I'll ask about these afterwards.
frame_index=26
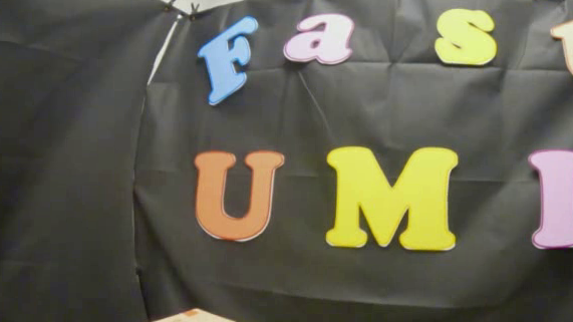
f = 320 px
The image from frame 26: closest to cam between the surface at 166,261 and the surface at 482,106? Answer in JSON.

{"answer": "surface at 482,106"}

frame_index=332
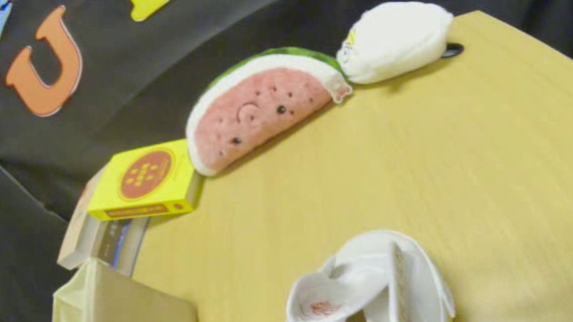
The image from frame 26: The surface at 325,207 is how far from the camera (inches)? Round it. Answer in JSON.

{"answer_in": 35}

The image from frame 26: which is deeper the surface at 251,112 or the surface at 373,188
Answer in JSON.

{"answer": "surface at 251,112"}

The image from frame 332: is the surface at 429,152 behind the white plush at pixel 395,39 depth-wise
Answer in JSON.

{"answer": false}

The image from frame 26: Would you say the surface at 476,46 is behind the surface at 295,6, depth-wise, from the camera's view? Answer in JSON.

{"answer": false}

